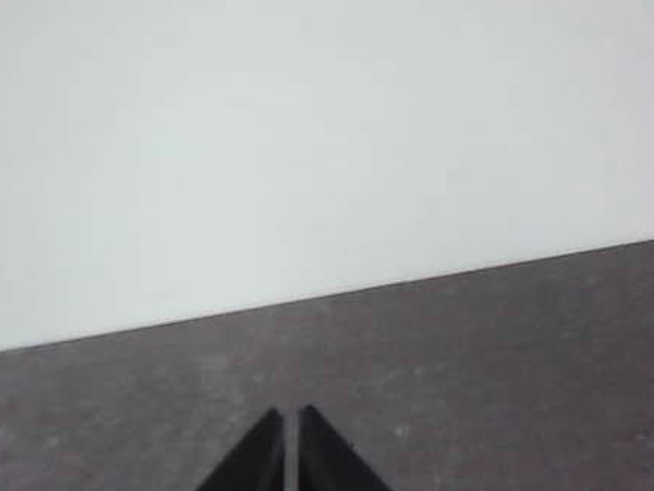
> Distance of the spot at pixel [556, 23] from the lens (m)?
0.683 meters
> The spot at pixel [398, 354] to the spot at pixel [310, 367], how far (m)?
0.084 meters
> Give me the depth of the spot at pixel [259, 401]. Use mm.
622 millimeters
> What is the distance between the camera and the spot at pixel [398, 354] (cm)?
65.0 centimeters
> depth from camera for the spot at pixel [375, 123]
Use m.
0.727 meters
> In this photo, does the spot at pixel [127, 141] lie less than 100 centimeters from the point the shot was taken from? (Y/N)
Y
